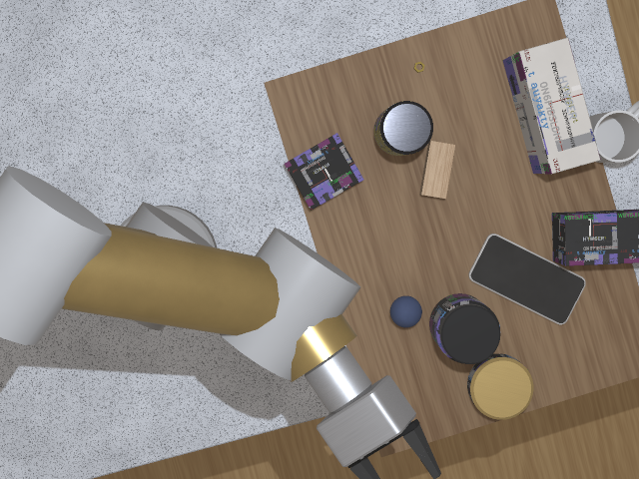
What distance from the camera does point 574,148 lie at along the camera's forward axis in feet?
4.230

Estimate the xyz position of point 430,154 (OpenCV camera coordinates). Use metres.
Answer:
(0.147, -0.113, 1.369)

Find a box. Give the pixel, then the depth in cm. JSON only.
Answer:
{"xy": [551, 108], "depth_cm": 128.5}

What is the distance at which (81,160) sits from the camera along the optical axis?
1388 millimetres

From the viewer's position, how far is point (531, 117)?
1311mm

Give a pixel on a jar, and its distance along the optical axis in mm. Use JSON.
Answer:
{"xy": [464, 328], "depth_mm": 1307}

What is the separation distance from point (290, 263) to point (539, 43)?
560 mm

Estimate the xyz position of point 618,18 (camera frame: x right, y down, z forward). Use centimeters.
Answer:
(57.7, -42.7, 199.5)

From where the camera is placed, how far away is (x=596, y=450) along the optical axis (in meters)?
2.053

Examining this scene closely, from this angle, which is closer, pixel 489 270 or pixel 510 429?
pixel 489 270

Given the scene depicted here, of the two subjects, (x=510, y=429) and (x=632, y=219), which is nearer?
(x=632, y=219)

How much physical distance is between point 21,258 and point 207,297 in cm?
18.7

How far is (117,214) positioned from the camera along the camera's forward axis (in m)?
1.394

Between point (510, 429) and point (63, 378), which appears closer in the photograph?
point (63, 378)

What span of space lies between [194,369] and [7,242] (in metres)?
0.577

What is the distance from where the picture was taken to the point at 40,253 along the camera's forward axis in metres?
0.872

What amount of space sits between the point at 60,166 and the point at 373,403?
59.9 centimetres

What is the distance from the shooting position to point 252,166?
1392 millimetres

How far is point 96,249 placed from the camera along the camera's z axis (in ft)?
2.987
